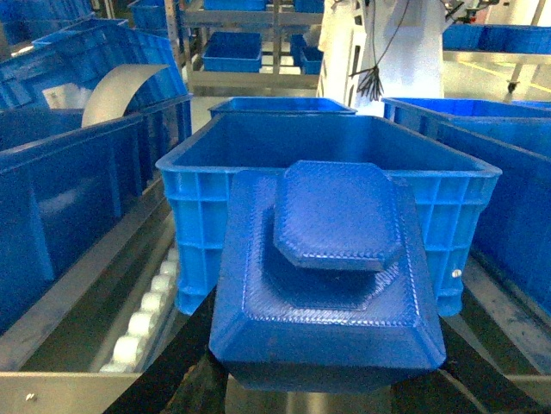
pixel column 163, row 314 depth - 39.6cm
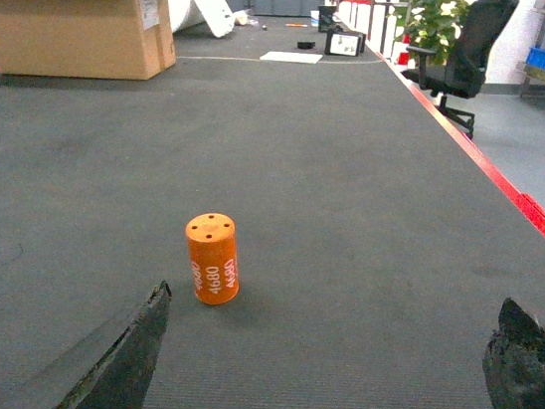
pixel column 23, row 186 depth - 60.3cm
